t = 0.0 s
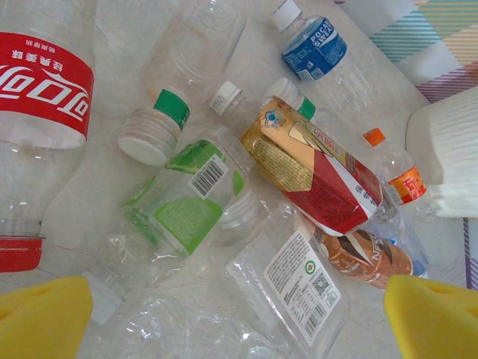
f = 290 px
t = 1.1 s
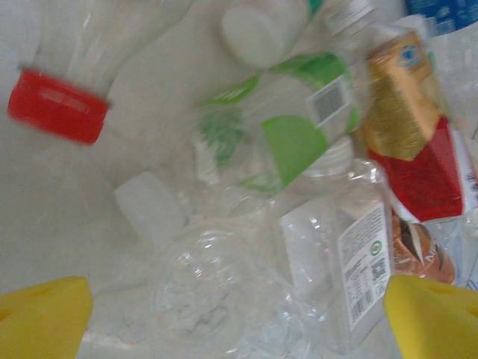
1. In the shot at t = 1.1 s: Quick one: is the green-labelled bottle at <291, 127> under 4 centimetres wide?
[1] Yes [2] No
2
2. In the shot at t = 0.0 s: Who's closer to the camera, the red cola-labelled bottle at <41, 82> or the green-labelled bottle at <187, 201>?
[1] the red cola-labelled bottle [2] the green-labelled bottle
1
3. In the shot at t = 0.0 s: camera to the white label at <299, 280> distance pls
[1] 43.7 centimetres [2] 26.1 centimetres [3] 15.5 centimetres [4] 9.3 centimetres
2
